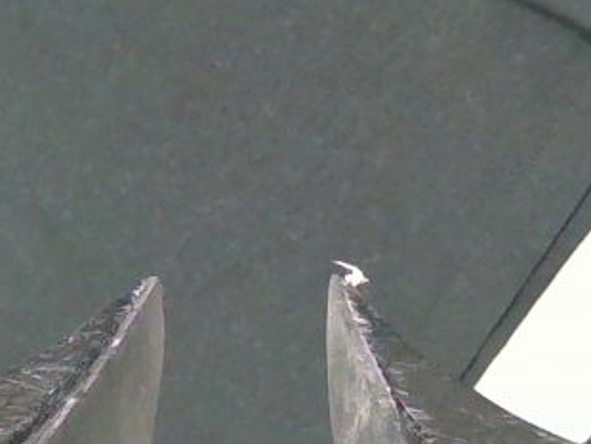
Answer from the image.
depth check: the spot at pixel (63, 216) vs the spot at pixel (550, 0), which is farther The spot at pixel (63, 216)
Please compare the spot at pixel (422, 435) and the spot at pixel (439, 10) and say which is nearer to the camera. The spot at pixel (422, 435)
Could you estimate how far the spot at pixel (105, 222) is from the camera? 31.2 centimetres
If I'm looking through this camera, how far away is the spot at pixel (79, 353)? 10.5 centimetres
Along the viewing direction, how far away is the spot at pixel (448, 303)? 28.1 centimetres
